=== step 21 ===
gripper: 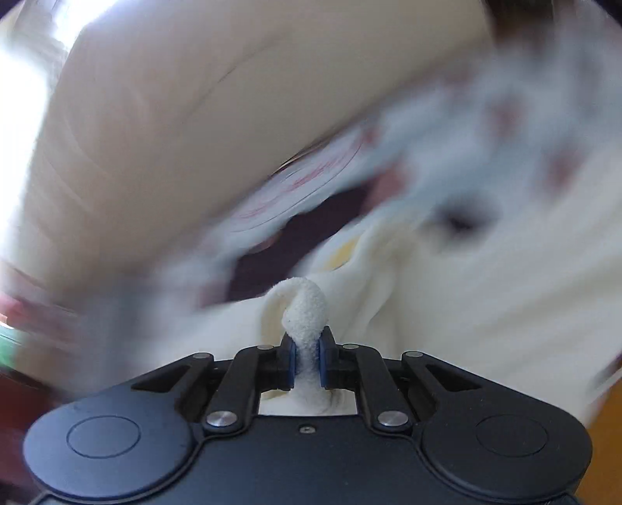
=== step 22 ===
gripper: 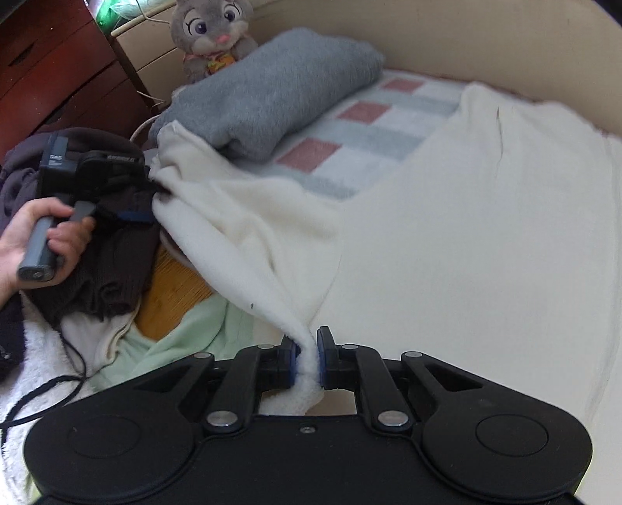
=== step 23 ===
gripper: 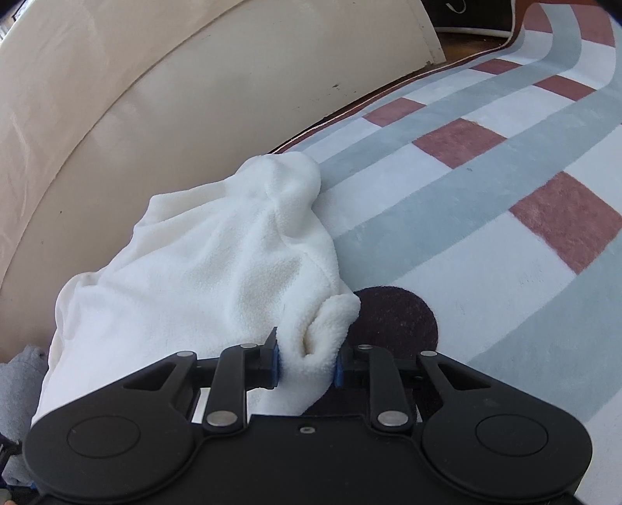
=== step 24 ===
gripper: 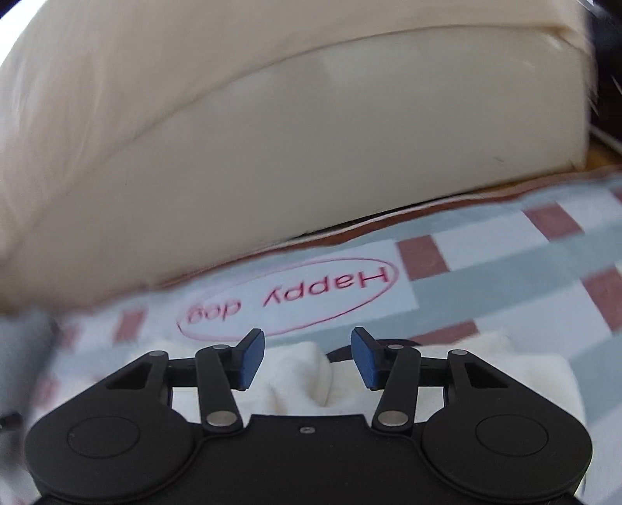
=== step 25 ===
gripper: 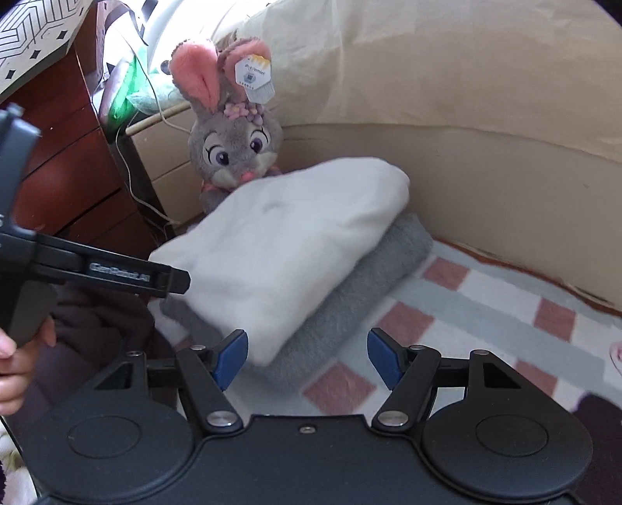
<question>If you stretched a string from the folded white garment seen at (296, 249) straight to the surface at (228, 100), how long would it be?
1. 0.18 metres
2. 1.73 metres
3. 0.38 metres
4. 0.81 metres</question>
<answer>3</answer>
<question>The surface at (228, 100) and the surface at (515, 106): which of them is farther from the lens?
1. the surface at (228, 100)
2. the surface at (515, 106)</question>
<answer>1</answer>
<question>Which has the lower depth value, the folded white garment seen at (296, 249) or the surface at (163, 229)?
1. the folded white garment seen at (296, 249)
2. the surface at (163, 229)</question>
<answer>1</answer>
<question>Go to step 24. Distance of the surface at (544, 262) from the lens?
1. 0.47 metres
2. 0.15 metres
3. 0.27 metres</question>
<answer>3</answer>
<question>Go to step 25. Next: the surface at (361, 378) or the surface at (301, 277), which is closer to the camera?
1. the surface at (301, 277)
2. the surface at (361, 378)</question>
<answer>1</answer>
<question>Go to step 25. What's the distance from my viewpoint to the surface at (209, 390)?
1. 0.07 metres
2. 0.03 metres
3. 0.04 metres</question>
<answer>1</answer>
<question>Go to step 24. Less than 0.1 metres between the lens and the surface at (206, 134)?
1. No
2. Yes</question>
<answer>1</answer>
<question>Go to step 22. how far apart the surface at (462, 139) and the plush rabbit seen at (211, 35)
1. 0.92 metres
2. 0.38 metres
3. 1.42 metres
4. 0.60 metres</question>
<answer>4</answer>
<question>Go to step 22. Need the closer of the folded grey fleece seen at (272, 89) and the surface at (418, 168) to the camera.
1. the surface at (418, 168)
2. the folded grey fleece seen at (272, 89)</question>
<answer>1</answer>
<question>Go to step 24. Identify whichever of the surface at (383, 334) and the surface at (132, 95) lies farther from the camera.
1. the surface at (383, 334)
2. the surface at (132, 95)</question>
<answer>2</answer>
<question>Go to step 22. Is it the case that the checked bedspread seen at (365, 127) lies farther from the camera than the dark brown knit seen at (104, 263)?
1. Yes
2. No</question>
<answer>1</answer>
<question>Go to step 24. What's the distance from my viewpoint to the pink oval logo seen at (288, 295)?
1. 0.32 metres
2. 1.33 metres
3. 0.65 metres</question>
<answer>1</answer>
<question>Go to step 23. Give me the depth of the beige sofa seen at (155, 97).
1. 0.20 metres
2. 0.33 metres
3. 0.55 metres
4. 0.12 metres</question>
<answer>2</answer>
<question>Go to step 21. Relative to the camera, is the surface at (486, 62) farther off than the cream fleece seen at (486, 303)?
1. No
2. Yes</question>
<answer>2</answer>
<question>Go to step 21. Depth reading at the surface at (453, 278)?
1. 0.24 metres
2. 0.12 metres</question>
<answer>1</answer>
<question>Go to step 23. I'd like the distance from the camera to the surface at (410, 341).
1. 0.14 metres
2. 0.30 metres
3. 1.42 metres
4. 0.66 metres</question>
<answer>1</answer>
